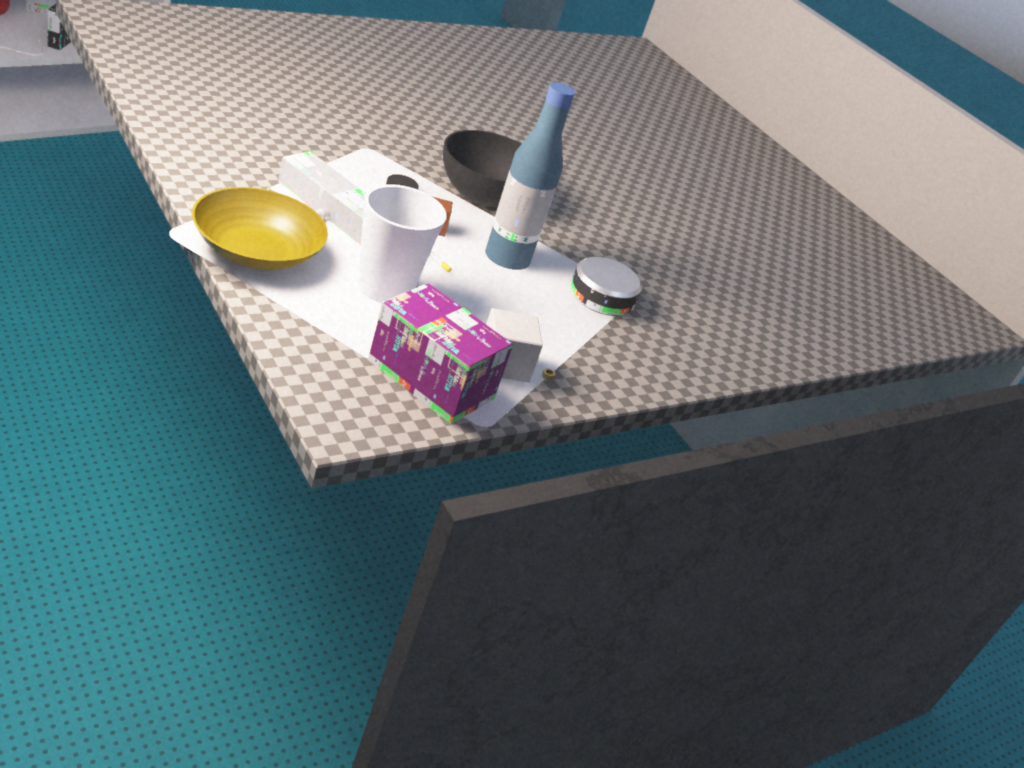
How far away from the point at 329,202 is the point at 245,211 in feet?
0.343

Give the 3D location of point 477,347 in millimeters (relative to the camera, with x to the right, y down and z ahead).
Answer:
(-34, -36, 1079)

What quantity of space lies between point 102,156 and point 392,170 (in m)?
1.298

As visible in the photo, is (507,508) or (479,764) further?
(479,764)

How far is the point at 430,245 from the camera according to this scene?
1.191m

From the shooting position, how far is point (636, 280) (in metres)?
1.357

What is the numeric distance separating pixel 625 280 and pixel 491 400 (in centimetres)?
30.0

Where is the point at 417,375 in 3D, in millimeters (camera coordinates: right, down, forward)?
(-95, -9, 1100)

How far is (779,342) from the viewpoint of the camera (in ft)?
4.622

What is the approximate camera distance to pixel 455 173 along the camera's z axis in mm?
1423

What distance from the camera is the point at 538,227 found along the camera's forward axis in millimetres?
1336

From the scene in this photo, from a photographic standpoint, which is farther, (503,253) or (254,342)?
(503,253)

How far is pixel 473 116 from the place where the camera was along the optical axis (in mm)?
1688

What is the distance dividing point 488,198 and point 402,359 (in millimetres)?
399

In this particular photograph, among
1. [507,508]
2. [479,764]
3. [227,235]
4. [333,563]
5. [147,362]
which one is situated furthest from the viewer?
[147,362]

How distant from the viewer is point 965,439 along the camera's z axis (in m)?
1.144

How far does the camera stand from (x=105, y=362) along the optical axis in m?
1.963
